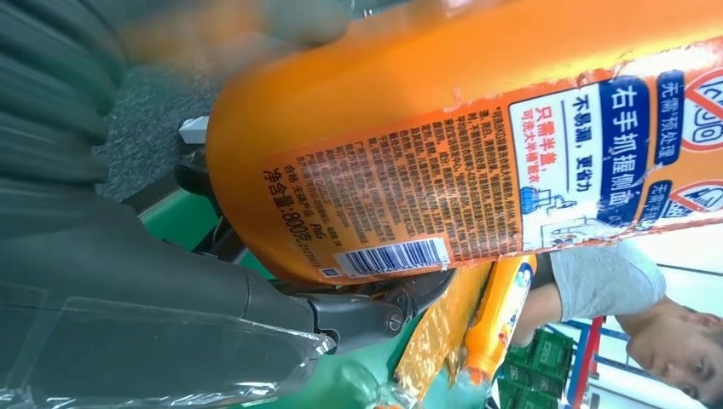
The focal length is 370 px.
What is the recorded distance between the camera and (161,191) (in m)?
0.227

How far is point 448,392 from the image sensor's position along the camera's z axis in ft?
2.077

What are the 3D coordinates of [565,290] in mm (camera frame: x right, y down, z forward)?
(429, 172, 762)

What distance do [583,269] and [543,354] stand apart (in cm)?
214.5

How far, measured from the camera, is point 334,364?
1.235ft

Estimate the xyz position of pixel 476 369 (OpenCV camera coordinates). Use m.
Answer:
(0.193, 0.267, 0.608)

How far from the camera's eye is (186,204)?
235 millimetres

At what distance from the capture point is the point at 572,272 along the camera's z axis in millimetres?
775

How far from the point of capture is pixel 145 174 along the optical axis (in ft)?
2.948

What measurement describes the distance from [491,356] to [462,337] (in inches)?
2.28

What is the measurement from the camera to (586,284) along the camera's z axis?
0.755 meters

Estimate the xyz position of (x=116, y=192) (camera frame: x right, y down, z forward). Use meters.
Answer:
(-0.569, -0.039, 0.849)

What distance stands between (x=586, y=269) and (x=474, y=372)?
1.166 feet

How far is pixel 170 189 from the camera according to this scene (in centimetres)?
22.9

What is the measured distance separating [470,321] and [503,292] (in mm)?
80

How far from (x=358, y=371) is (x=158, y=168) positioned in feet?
2.539

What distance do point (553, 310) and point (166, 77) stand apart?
105.5 cm

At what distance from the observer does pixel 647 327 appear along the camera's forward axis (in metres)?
0.776
